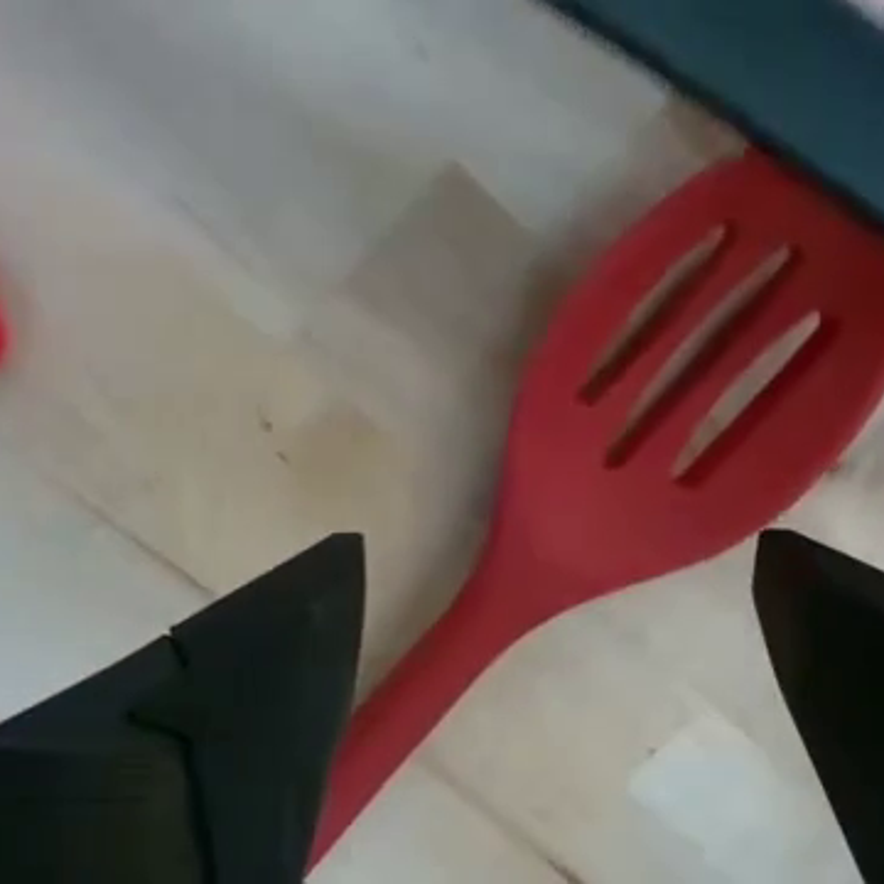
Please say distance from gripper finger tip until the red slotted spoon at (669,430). 46 millimetres.
